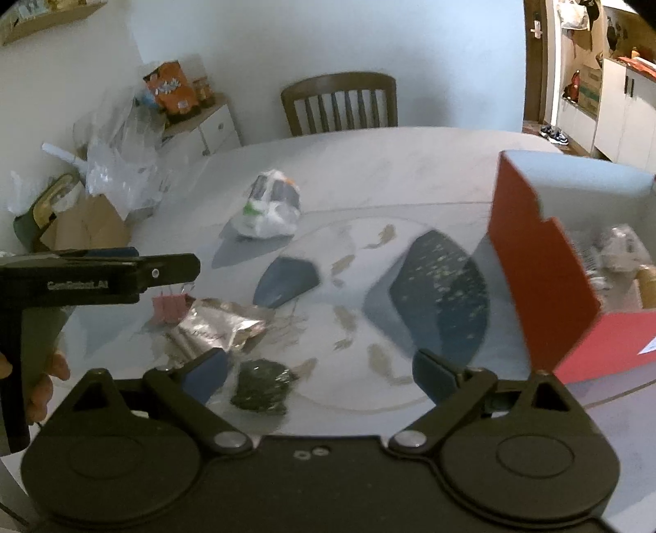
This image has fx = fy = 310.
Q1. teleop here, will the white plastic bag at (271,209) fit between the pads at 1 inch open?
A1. No

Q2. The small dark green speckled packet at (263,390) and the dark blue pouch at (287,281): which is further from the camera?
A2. The dark blue pouch

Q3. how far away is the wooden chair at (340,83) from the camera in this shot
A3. 40.0 inches

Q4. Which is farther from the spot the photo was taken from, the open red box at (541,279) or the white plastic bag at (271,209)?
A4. The white plastic bag

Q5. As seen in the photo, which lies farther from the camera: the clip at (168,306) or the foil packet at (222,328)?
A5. The clip

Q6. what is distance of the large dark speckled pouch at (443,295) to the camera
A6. 11.2 inches

